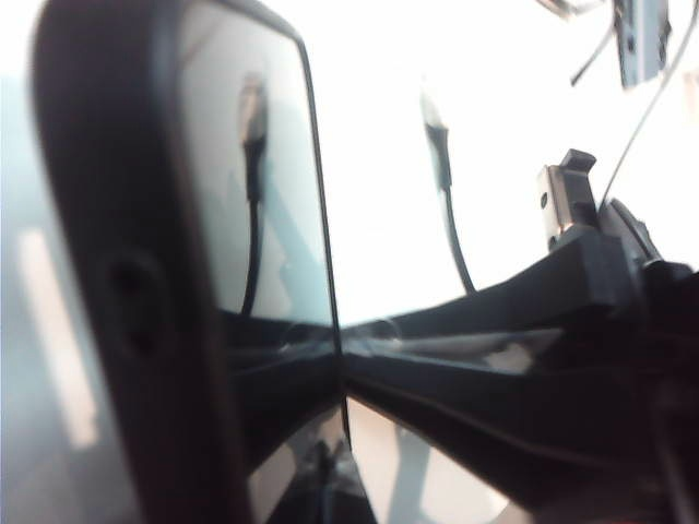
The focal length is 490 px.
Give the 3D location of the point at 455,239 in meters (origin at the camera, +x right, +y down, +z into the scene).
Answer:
(0.042, -0.010, 0.215)

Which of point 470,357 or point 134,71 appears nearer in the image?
point 134,71

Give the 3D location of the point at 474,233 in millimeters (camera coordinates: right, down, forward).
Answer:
(53, -14, 228)

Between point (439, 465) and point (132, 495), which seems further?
point (439, 465)

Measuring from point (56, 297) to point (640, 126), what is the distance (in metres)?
0.540

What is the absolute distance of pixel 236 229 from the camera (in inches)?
5.09

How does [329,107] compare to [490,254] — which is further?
[490,254]

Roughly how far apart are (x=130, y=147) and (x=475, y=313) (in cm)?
9.1

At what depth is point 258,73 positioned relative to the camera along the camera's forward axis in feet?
0.446

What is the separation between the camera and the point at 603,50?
39.2 cm

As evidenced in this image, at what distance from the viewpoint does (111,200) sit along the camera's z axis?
0.315ft

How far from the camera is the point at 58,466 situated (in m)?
0.096

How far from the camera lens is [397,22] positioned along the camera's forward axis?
181mm

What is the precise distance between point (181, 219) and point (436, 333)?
2.69 inches

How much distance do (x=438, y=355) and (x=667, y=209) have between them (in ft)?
1.993

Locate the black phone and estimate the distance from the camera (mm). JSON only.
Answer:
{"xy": [185, 273], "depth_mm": 105}

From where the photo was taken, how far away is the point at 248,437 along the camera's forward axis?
0.386 ft

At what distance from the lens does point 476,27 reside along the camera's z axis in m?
0.228
